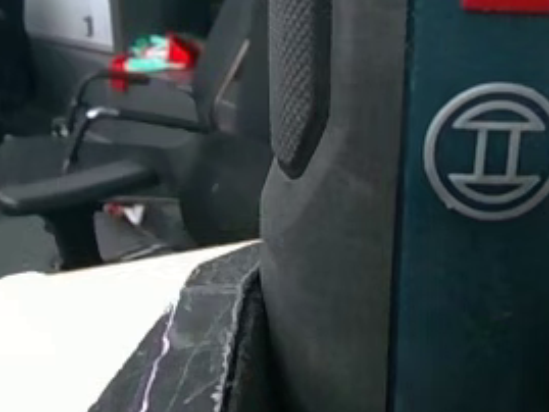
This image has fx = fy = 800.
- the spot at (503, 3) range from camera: 59 mm
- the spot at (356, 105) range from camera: 63 mm
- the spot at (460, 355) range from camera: 69 mm
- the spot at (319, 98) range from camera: 65 mm
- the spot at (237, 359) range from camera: 70 mm
